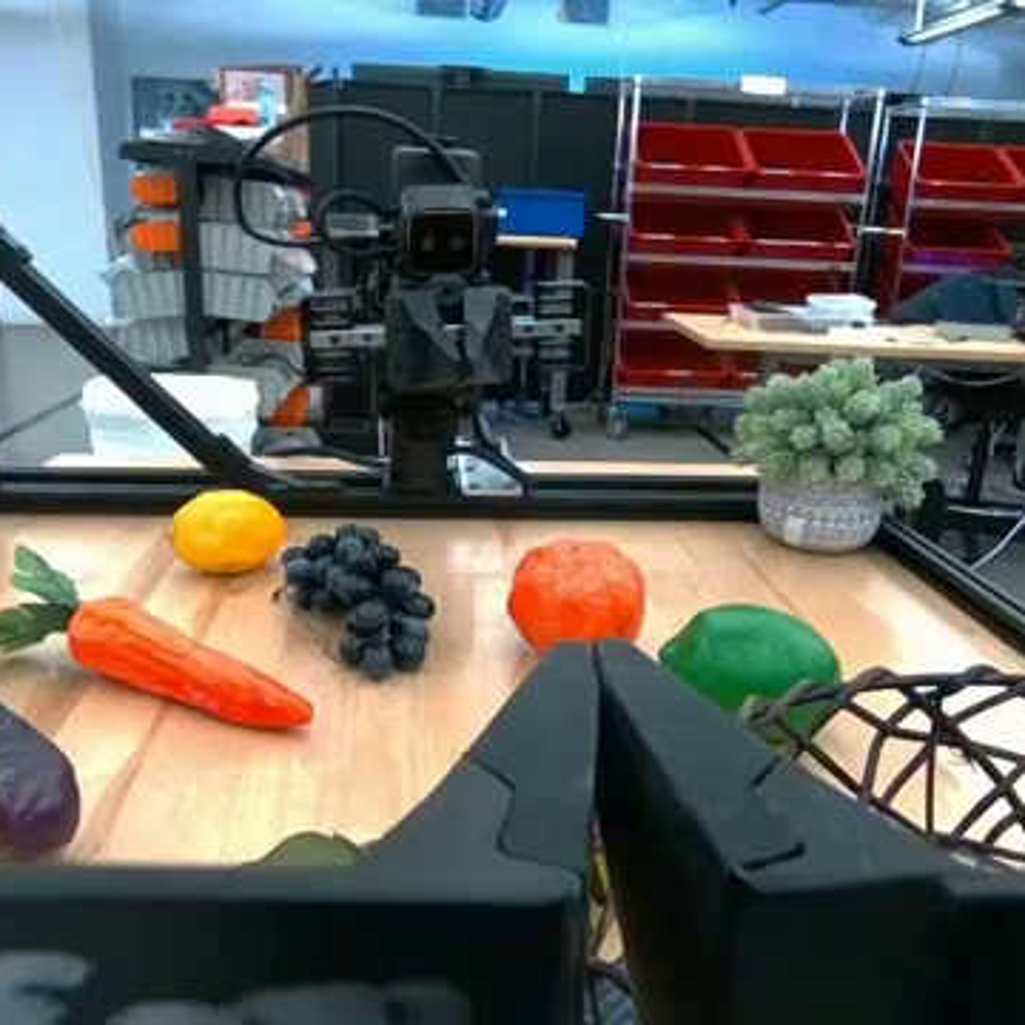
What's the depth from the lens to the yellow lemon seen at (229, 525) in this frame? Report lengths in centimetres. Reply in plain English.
The yellow lemon seen at (229, 525) is at a depth of 60.6 cm.

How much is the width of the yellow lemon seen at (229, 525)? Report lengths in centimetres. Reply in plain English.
The yellow lemon seen at (229, 525) is roughly 7.4 cm across.

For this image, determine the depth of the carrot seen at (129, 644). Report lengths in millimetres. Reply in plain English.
The z-distance from the camera to the carrot seen at (129, 644) is 463 mm.

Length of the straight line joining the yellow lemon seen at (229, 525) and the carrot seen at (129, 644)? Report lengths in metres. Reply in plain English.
From the yellow lemon seen at (229, 525) to the carrot seen at (129, 644) it is 0.155 m.

